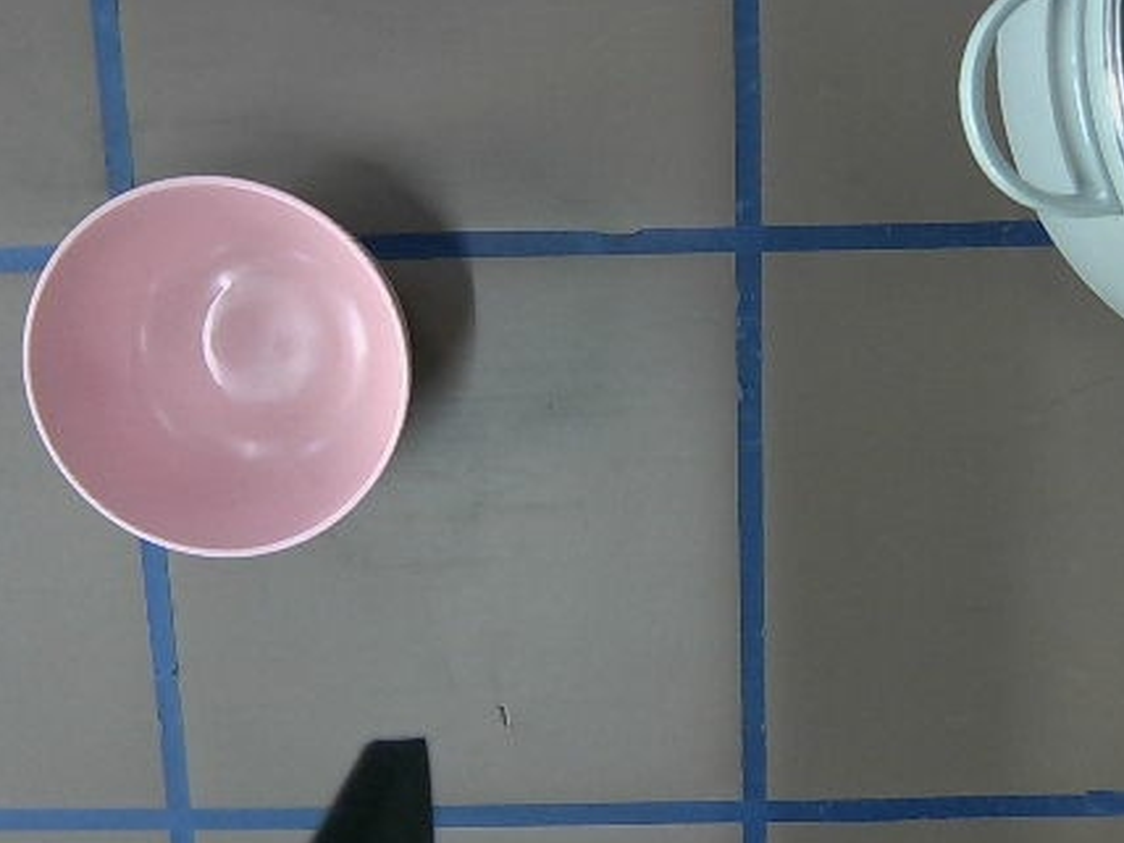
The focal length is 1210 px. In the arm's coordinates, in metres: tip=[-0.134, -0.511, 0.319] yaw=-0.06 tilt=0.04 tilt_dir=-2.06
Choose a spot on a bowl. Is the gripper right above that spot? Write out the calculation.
Bowl: at (216, 366)
Going straight down, the gripper lands at: (745, 362)
Error right in the image ≈ -0.204 m
Error up in the image ≈ 0.002 m
Image right, in the arm's axes = (cos(yaw), sin(yaw)) = (cos(-0.06), sin(-0.06)) = (0.998, -0.060)
Image up, in the arm's axes = (-sin(yaw), cos(yaw)) = (0.060, 0.998)
Move = error right × image right + error up × image up = -0.204 × (0.998, -0.060) + 0.002 × (0.060, 0.998) = (-0.203, 0.014) m
Target = tip + move = (-0.134, -0.511) + (-0.203, 0.014) = (-0.337, -0.497) m
Length of the move = √((-0.203)² + 0.014²) = 0.203 m
Lined up (within 0.02 m)? 0.203 ≥ 0.02, so no
